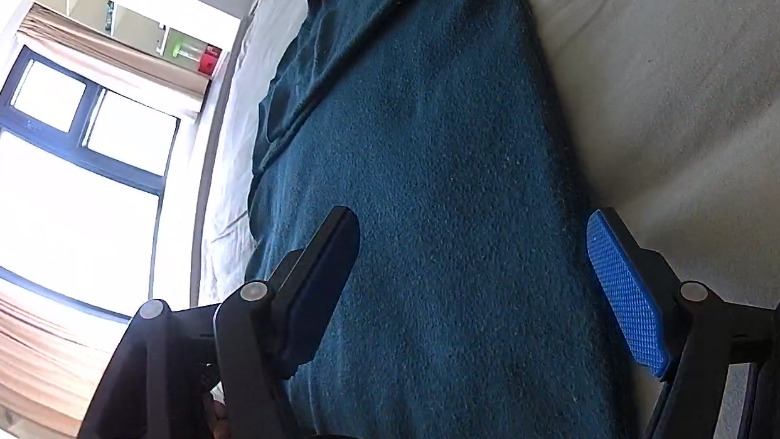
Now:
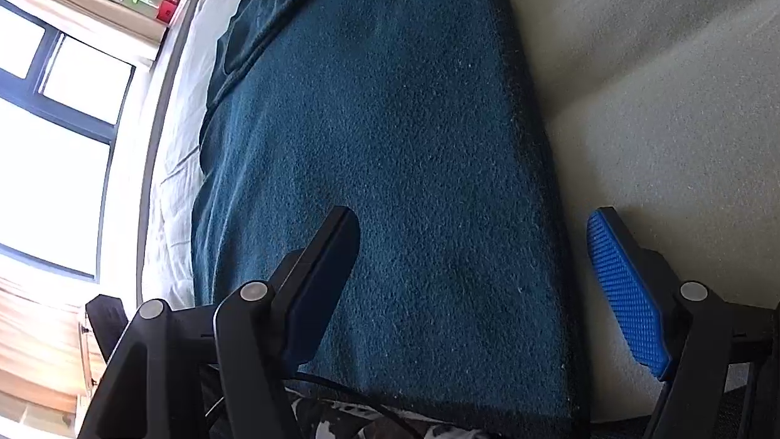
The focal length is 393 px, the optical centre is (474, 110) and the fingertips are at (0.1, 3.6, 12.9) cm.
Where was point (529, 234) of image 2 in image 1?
[584, 350]
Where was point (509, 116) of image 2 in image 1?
[561, 225]
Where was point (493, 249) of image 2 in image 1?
[548, 358]
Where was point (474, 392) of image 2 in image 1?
out of view
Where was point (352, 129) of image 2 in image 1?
[401, 217]
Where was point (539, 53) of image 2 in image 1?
[590, 151]
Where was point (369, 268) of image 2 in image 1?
[427, 359]
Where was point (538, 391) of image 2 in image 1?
out of view
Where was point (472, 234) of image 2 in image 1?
[528, 341]
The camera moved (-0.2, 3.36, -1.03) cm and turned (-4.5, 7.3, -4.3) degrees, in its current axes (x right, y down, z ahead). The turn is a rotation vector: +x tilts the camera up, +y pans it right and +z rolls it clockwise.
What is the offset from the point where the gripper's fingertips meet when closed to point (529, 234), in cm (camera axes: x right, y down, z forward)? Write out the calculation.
Match in image 1: (584, 350)
Lens distortion: too large to triangulate
Depth by eye ≈ 14.5 cm
Right of the camera ≈ 2.1 cm
Down from the camera ≈ 4.8 cm
Offset = (right, down, depth) - fingertips = (2.1, 4.8, 14.5) - (0.1, 3.6, 12.9) = (2.0, 1.2, 1.6) cm
Between the fingers? maybe
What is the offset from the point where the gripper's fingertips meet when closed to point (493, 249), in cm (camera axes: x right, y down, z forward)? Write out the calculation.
Match in image 1: (548, 358)
Lens distortion: too large to triangulate
Depth by eye ≈ 15.5 cm
Right of the camera ≈ 0.8 cm
Down from the camera ≈ 5.7 cm
Offset = (right, down, depth) - fingertips = (0.8, 5.7, 15.5) - (0.1, 3.6, 12.9) = (0.7, 2.1, 2.6) cm
Between the fingers? no
